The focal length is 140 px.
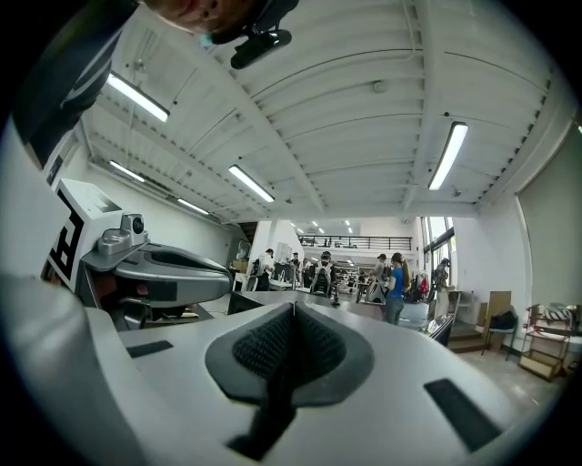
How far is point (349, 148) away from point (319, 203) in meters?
1.751

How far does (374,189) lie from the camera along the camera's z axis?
9.251 feet

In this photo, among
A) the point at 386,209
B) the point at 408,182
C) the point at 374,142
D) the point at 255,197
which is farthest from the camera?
the point at 255,197

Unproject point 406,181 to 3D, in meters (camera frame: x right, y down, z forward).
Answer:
(2.337, -1.037, 2.276)

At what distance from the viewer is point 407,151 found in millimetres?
1662

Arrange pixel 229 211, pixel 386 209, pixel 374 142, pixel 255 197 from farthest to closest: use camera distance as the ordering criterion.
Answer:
pixel 229 211 → pixel 255 197 → pixel 386 209 → pixel 374 142

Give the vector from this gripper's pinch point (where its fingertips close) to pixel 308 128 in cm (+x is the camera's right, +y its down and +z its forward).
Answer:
(24.1, -162.4, 169.3)

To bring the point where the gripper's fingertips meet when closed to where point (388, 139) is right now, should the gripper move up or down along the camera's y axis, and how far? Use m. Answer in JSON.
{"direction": "up", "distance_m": 1.458}

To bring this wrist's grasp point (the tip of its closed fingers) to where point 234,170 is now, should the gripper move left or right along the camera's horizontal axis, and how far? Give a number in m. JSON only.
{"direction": "left", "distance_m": 1.170}

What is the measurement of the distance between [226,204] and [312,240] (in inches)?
144.08

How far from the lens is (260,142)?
7.178 feet

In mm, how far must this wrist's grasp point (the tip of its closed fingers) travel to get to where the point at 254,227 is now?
5339

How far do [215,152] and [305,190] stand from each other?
7.315 feet

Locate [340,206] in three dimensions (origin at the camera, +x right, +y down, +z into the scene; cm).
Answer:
(136.5, -73.4, 380.9)

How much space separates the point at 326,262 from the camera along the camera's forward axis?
110.34 inches

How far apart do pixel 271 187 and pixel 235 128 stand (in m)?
1.825

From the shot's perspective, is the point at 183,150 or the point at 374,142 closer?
the point at 374,142

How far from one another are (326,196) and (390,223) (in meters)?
3.273

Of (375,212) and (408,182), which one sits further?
(375,212)

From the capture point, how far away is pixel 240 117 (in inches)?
67.63

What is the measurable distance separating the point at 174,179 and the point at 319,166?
482.1cm

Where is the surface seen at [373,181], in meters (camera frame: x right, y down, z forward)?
(1.708, -1.068, 2.592)

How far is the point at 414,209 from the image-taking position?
279.7 cm

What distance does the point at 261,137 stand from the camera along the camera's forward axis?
2088mm

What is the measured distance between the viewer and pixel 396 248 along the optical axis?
472.1 cm

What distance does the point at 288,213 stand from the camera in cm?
452.4
